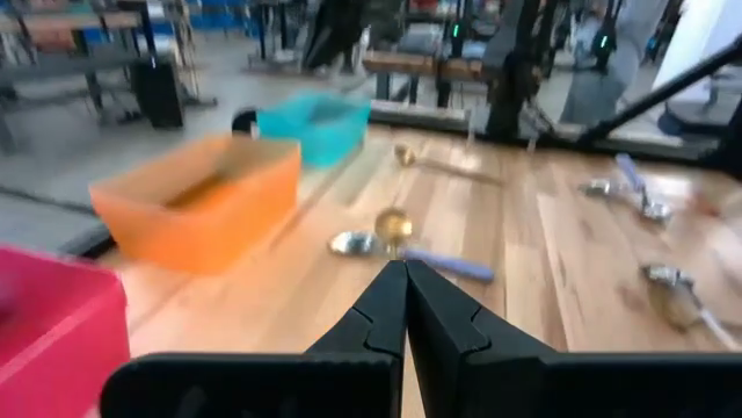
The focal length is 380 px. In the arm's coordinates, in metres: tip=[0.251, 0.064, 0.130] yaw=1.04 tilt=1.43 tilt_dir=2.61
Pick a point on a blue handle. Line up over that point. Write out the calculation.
Blue handle: at (478, 272)
Going straight down, the gripper lands: below the image
Error right in the image ≈ 0.093 m
Error up in the image ≈ 0.195 m
Image right, in the arm's axes = (cos(yaw), sin(yaw)) = (cos(1.04), sin(1.04)) = (0.506, 0.862)
Image up, in the arm's axes = (-sin(yaw), cos(yaw)) = (-0.862, 0.506)
Move = error right * image right + error up * image up = 0.093 * (0.506, 0.862) + 0.195 * (-0.862, 0.506) = (-0.121, 0.179) m
Goal = tip + move = (0.251, 0.064) + (-0.121, 0.179) = (0.130, 0.243) m
Distance to move = sqrt((-0.121)^2 + 0.179^2) = 0.216 m
Lined up before the move (within 0.02 m)? 0.216 >= 0.02, so no
